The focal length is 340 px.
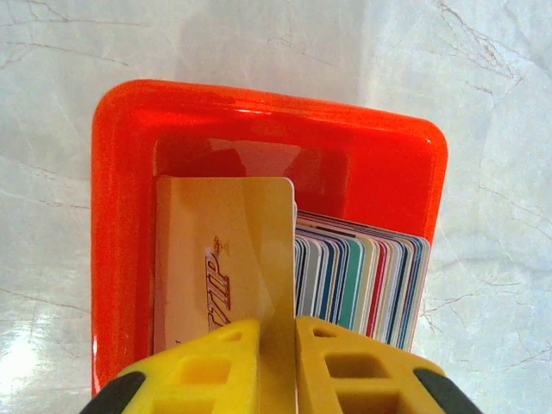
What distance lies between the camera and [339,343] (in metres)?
0.073

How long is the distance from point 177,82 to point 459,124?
0.118 m

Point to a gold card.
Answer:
[220, 259]

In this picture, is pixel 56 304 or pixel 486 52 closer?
pixel 56 304

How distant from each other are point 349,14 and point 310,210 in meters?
0.073

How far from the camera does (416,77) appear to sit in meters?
0.135

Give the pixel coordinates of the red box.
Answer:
(122, 172)

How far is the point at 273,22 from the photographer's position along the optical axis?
11.5 cm

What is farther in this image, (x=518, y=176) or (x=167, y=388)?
(x=518, y=176)

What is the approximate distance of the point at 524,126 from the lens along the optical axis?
0.511 ft

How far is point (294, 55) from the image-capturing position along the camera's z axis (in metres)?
0.120

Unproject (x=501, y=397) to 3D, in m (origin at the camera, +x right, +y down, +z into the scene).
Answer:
(0.133, 0.110, 0.195)

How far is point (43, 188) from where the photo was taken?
0.107 meters

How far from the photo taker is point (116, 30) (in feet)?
0.340

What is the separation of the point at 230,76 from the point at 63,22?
0.051m

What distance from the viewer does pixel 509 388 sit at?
19.5cm

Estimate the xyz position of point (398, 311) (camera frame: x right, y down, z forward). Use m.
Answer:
(0.037, 0.031, 0.099)

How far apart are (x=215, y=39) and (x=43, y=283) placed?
0.329 feet

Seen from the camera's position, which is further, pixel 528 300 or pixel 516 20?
pixel 528 300
